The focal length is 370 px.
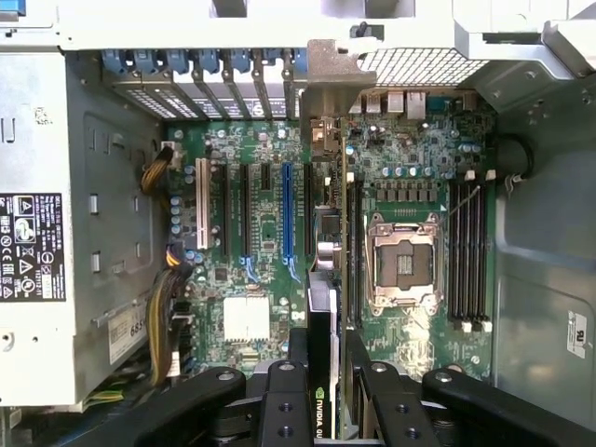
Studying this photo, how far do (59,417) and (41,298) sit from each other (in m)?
0.132

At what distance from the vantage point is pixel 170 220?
13.94 inches

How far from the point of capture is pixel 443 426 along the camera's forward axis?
10.5 centimetres

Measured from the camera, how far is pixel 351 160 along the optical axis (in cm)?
35.4

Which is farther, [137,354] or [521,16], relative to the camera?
[137,354]

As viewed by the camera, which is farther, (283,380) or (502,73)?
(502,73)

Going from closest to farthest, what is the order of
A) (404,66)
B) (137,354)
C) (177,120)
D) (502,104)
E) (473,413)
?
1. (473,413)
2. (404,66)
3. (502,104)
4. (137,354)
5. (177,120)

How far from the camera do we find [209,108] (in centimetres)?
31.7

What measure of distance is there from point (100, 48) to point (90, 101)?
0.133 ft

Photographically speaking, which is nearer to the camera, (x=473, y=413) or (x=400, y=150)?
(x=473, y=413)

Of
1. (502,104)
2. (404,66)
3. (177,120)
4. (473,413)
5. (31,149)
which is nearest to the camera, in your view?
(473,413)

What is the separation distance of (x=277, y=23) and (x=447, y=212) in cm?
24.3

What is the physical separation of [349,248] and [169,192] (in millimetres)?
183

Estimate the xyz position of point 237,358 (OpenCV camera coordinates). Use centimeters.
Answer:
(-6.2, 13.1, 36.9)

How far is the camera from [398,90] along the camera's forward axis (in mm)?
326

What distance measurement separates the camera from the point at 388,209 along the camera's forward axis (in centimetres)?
35.9

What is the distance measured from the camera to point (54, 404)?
0.224 metres

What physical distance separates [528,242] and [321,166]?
196mm

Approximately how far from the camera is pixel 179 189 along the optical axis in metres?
0.354

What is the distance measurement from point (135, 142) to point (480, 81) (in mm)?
283

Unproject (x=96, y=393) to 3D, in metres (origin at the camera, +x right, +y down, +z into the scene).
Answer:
(-0.165, 0.135, 0.297)

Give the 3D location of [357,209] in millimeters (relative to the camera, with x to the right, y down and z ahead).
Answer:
(56, -18, 355)

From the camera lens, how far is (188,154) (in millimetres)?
354
